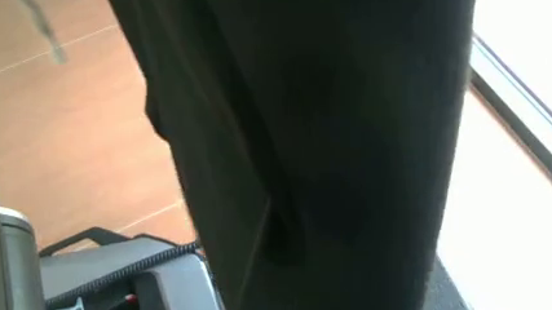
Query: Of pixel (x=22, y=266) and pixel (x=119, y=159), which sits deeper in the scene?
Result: pixel (x=119, y=159)
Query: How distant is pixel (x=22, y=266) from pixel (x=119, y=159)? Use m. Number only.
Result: 0.932
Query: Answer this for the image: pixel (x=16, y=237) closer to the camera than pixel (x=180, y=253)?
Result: yes
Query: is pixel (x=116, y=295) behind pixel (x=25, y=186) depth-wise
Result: no
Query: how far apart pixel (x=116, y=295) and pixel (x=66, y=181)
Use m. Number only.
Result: 0.555
